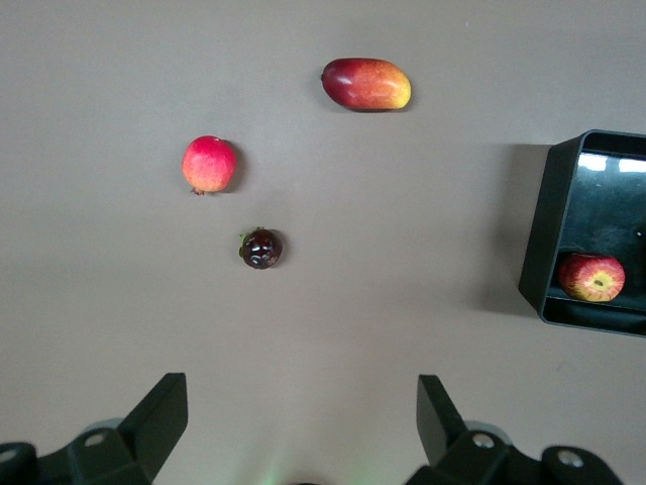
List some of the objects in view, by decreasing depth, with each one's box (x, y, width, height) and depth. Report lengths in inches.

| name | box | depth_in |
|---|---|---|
| black plastic bin | [519, 130, 127, 205] | 22.0 |
| red apple | [182, 135, 54, 60] | 21.2 |
| red apple | [557, 253, 68, 49] | 20.1 |
| red apple | [321, 58, 90, 52] | 20.0 |

